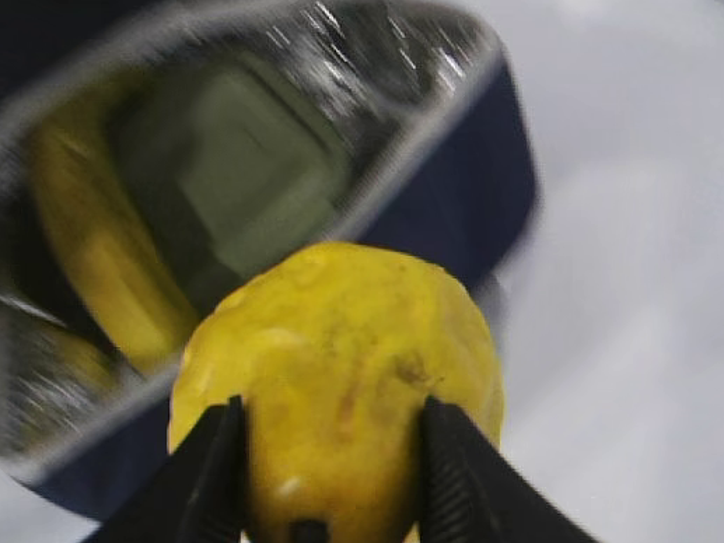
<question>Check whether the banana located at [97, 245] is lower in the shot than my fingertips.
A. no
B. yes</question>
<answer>A. no</answer>
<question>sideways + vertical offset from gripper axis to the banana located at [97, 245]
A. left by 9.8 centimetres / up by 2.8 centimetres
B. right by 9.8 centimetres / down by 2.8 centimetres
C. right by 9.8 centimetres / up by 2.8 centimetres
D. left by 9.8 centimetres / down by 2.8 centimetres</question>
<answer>D. left by 9.8 centimetres / down by 2.8 centimetres</answer>
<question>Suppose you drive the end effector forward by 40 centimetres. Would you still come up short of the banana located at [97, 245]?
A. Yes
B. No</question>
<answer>B. No</answer>
